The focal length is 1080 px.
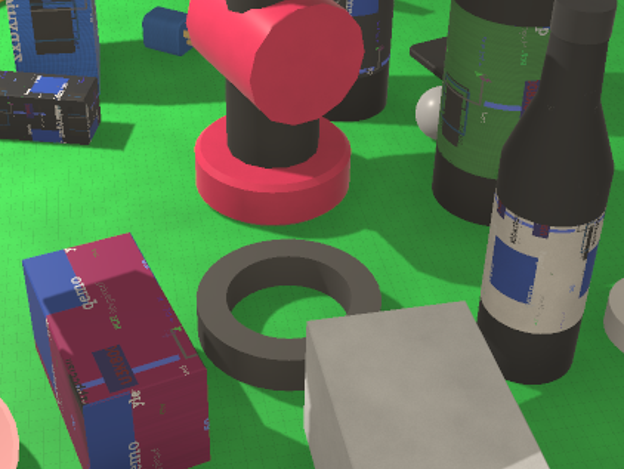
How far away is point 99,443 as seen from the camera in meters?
0.538

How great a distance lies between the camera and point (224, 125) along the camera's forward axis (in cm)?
78.9

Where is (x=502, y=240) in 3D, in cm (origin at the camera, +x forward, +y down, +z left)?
(58.9, 0.3, -10.4)

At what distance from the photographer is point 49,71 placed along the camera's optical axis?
0.867 metres

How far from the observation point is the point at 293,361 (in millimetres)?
611

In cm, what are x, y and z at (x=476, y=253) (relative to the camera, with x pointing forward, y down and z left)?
(73.1, 1.3, -11.2)

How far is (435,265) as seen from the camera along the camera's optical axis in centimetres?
72.0

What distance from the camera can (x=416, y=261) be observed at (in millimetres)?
723

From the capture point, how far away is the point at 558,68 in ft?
1.735

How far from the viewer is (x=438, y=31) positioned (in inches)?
39.23
